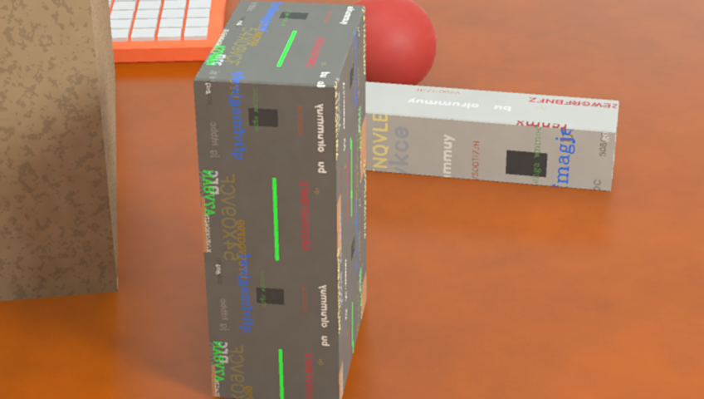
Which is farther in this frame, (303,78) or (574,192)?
(574,192)

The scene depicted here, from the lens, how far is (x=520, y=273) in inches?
32.11

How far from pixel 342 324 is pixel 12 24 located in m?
0.215

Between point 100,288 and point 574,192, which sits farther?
point 574,192

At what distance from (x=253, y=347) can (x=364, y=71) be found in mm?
143

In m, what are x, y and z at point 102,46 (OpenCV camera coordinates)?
(-0.140, -0.086, 0.845)

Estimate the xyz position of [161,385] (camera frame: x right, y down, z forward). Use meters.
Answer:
(-0.092, 0.090, 0.726)

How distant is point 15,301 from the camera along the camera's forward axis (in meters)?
0.794

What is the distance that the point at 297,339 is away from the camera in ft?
2.275

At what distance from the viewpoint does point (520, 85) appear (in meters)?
1.040

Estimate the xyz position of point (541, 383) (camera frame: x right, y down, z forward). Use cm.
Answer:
(9.1, 8.9, 72.5)

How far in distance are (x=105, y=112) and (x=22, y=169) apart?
0.217ft

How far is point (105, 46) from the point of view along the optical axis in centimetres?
88.8

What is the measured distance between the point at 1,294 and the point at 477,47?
44.4cm

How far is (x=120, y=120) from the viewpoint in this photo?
99.3 cm

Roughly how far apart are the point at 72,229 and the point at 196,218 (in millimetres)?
108

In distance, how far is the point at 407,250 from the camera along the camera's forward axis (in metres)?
0.839

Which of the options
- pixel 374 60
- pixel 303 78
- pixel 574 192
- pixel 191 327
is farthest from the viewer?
pixel 374 60

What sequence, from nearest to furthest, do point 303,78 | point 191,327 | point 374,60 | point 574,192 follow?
point 303,78 < point 191,327 < point 574,192 < point 374,60

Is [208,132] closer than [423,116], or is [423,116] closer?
[208,132]

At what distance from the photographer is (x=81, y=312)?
30.89 inches

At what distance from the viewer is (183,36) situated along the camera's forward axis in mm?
1086

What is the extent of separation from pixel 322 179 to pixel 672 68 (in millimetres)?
483
